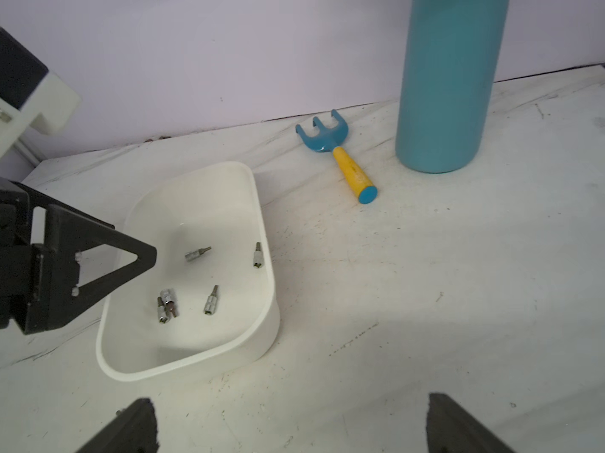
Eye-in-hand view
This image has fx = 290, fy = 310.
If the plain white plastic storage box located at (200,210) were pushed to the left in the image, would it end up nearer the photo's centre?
no
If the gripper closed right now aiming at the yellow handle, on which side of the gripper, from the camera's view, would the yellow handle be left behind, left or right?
right
